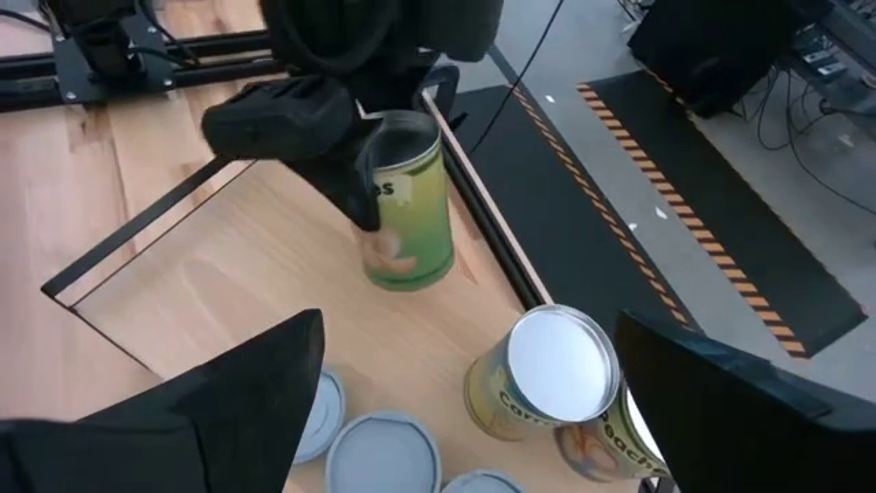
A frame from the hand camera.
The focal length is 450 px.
Straight-line range from the fingertips to the green can at (408, 206): 15.9 centimetres.
